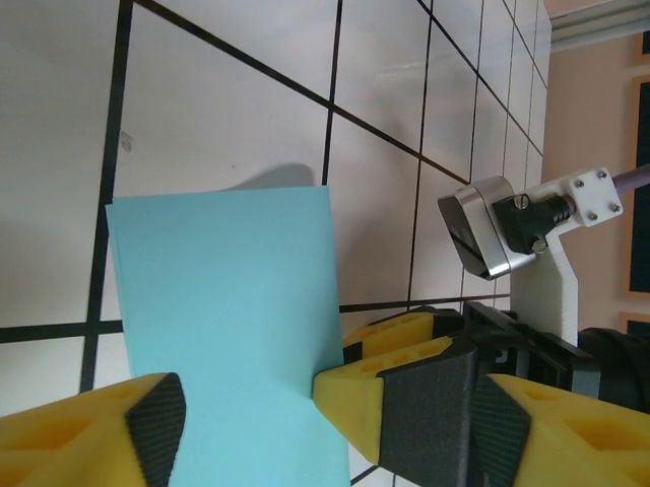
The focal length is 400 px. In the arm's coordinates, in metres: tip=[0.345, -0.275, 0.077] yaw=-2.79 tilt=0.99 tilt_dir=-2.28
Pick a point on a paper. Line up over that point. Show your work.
Paper: at (229, 299)
Spot straight below the gripper: (168, 342)
Offset right in the picture ~ 0.025 m
Offset up in the picture ~ 0.011 m
Picture right, in the arm's axes = (cos(yaw), sin(yaw)) = (cos(-2.79), sin(-2.79)) = (-0.939, -0.344)
Picture up, in the arm's axes = (-sin(yaw), cos(yaw)) = (0.344, -0.939)
Move = offset right * picture right + offset up * picture up = 0.025 * (-0.939, -0.344) + 0.011 * (0.344, -0.939) = (-0.020, -0.019) m
New position = tip + move = (0.345, -0.275) + (-0.020, -0.019) = (0.325, -0.294) m
Distance to move = sqrt((-0.020)**2 + (-0.019)**2) = 0.028 m
Lined up to begin with (within 0.02 m)? 0.028 >= 0.02, so no
